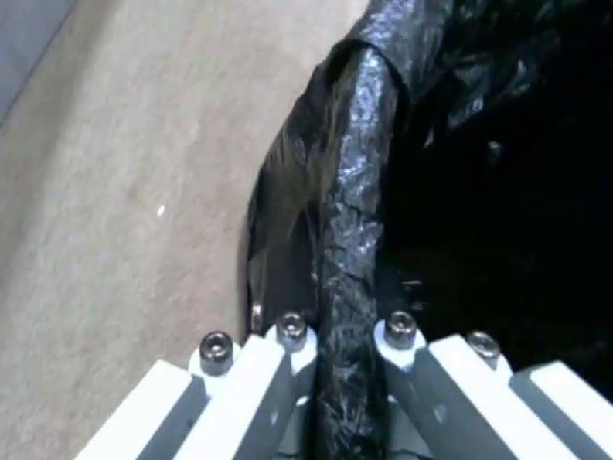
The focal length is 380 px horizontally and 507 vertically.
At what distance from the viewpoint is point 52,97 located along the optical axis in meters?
0.441

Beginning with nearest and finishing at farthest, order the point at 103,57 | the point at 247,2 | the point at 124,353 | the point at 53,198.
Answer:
the point at 124,353, the point at 53,198, the point at 103,57, the point at 247,2

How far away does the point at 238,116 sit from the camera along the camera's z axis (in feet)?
1.542

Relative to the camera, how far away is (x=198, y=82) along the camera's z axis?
1.572ft

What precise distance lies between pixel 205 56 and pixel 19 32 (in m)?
0.205

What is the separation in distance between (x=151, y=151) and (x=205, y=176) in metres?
0.068

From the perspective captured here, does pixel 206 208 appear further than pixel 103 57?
No

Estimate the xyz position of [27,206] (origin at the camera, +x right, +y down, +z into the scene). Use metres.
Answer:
(-0.303, -0.020, 0.393)

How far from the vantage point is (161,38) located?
0.496m

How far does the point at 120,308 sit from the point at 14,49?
0.242 m

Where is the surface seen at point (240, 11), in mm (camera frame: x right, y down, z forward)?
(-94, -232, 531)

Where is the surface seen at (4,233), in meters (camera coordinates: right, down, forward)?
(-0.319, 0.003, 0.380)

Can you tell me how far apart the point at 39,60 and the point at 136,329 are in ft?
0.937

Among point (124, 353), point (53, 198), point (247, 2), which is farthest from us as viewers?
point (247, 2)

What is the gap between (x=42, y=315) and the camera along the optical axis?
359 mm

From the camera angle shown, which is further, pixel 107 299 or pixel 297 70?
pixel 297 70

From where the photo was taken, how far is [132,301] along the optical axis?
0.376 m

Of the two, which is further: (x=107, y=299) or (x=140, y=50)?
(x=140, y=50)

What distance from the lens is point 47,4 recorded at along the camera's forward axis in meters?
0.424

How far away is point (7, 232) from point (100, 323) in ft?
0.433

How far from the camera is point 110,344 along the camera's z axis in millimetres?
359

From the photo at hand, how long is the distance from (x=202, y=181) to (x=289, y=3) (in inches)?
9.93

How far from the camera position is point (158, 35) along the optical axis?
19.58 inches
